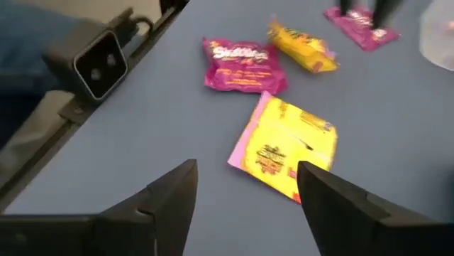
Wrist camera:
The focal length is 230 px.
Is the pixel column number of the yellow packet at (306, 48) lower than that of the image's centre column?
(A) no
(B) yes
(A) no
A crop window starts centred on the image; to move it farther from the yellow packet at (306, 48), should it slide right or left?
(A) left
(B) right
(A) left
